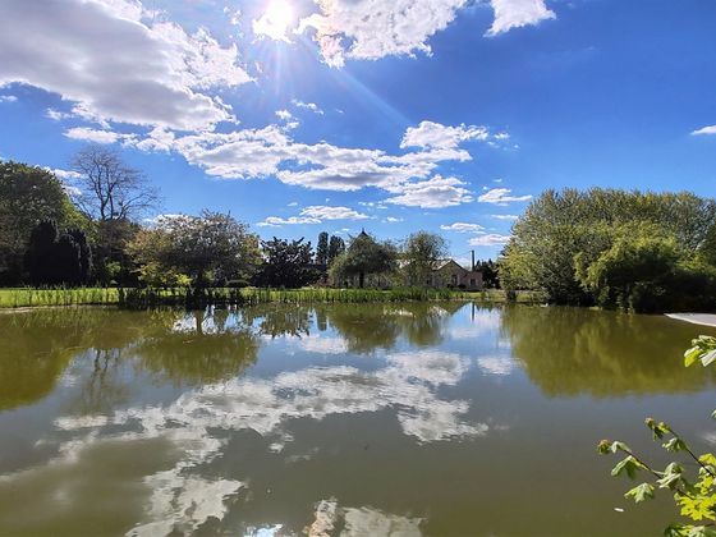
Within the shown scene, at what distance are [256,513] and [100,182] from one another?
31.8 m

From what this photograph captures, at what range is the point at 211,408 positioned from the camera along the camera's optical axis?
5433mm

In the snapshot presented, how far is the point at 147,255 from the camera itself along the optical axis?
2010 centimetres

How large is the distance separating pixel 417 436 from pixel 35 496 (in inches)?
121

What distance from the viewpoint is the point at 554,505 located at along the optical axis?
11.0ft

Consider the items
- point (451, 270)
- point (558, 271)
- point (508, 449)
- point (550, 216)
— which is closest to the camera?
point (508, 449)

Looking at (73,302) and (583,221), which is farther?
(583,221)

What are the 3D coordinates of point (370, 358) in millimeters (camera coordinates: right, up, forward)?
(206, -1618, 8973)

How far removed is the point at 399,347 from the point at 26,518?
317 inches

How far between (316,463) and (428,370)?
13.8 ft

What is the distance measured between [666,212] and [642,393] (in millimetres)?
31414

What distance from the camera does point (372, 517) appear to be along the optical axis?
10.4ft

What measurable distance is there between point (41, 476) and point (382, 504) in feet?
8.19

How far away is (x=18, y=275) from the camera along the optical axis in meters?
26.0

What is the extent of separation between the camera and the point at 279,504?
3293mm

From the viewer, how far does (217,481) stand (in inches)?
141

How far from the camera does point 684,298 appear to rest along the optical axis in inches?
778

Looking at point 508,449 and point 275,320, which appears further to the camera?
point 275,320

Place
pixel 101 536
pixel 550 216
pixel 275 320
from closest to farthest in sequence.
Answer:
pixel 101 536, pixel 275 320, pixel 550 216

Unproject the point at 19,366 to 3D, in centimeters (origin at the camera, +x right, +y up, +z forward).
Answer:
(-510, -147, 729)

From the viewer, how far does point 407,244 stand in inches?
1393

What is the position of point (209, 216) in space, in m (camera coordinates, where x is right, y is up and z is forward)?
(-6.32, 2.19, 20.80)

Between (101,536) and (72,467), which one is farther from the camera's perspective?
(72,467)
